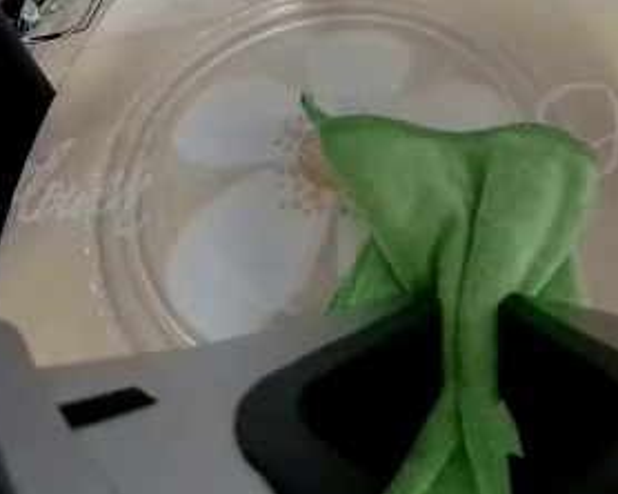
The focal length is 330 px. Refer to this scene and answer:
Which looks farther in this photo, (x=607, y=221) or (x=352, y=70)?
(x=352, y=70)

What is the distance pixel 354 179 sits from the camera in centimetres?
13.0

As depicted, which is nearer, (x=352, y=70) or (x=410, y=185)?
(x=410, y=185)

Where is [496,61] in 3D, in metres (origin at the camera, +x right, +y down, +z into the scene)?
(0.100, -0.103, 0.149)

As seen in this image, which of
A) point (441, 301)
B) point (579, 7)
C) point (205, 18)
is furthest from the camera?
point (205, 18)

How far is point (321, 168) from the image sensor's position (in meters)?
0.159

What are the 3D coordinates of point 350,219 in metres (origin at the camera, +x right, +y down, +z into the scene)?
(0.017, -0.011, 0.148)

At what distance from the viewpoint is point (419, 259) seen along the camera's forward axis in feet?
0.370

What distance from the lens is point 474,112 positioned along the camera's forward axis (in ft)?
0.469

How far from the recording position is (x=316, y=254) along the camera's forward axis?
0.149 metres

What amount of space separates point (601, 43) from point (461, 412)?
0.749 feet

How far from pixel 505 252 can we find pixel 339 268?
0.222 feet

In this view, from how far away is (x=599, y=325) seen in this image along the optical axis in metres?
0.067

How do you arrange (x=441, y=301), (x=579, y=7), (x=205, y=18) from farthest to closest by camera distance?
(x=205, y=18), (x=579, y=7), (x=441, y=301)

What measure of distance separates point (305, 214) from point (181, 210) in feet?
0.207

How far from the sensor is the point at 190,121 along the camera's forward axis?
191 mm

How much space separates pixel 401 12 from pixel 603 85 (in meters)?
0.141

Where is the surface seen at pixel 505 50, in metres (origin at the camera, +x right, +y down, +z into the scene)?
(0.108, -0.113, 0.149)

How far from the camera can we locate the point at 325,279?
14.5 cm

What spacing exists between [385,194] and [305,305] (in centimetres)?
5.6

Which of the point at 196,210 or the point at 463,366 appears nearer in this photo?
the point at 463,366

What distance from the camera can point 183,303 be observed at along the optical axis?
0.530 feet
